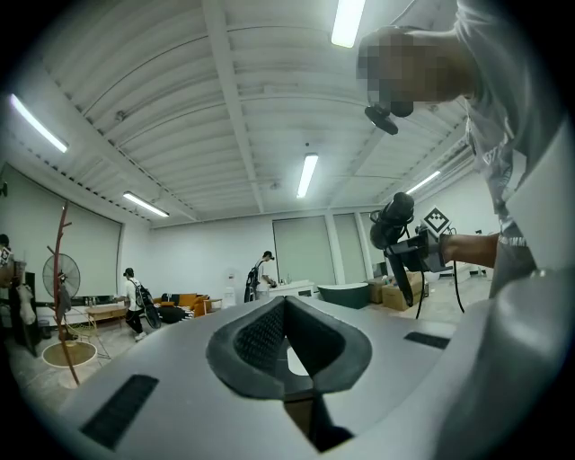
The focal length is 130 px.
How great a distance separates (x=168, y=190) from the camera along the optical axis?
7.124 ft

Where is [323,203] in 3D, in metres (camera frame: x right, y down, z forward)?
(1.068, -0.759, 3.715)

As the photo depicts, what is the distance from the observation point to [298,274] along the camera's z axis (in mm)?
3441

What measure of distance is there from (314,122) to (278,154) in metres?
0.712

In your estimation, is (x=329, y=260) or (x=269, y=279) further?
(x=329, y=260)

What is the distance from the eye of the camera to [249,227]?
3.644m

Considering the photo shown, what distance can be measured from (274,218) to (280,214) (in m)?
0.224

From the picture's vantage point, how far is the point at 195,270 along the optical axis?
317.6 cm

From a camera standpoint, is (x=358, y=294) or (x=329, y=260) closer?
(x=358, y=294)

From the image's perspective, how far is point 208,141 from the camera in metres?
1.462

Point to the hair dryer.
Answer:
[393,221]

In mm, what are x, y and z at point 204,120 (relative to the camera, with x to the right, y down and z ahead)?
(-944, -1267, 1167)

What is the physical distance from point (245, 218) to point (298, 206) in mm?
1521

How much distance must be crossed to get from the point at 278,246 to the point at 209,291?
7.122 feet

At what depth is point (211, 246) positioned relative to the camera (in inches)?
134.02

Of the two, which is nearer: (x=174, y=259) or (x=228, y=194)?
(x=228, y=194)

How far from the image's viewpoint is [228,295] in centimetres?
283.9

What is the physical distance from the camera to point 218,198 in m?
2.862
